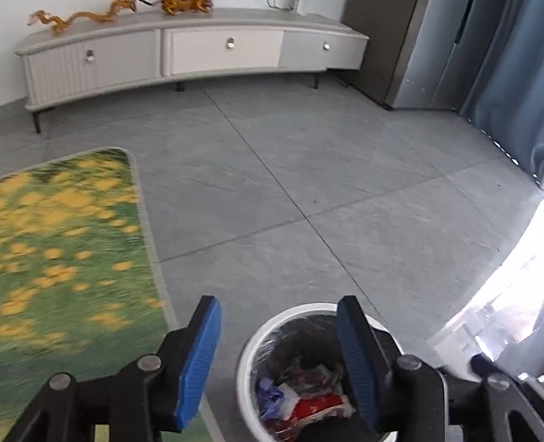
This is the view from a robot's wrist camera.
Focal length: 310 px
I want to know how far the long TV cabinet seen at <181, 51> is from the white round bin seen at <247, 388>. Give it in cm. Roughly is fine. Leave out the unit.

133

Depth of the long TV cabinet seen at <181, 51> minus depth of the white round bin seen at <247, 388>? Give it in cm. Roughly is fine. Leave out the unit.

85

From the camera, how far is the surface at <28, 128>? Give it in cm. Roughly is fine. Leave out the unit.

110

